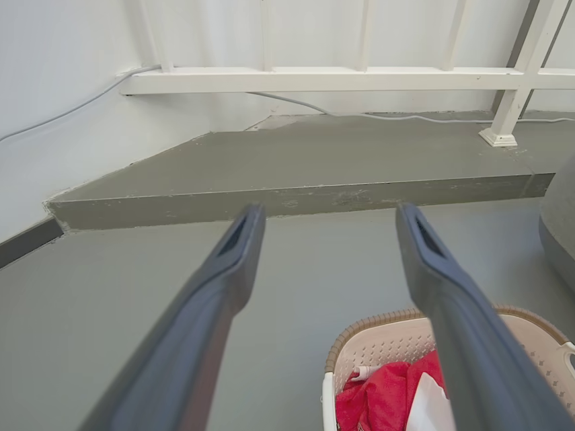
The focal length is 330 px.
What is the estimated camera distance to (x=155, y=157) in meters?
0.76

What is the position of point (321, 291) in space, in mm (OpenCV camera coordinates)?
(59, 131, 572)

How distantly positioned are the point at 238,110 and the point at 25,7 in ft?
1.52

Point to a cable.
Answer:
(33,127)

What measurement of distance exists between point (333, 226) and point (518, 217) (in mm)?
421

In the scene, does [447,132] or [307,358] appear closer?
[307,358]

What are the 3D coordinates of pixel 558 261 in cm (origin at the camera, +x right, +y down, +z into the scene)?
(46.7, 8.2, 51.8)

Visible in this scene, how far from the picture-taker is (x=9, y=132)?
0.54m

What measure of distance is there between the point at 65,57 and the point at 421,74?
659 millimetres

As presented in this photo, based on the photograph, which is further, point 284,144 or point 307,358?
point 284,144

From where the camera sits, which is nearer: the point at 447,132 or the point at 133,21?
the point at 133,21

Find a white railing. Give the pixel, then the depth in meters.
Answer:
(427,82), 0.663 meters

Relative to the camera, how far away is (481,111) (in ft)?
3.01

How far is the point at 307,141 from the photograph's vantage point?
0.81m

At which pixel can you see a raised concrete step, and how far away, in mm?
(306, 165), 728 mm

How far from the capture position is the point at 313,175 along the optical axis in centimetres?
69.5

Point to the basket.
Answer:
(535,350)

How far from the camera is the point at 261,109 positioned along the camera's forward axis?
0.89m

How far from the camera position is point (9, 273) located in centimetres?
61.9

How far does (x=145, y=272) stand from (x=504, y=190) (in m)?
0.78

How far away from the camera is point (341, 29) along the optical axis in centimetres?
82.3
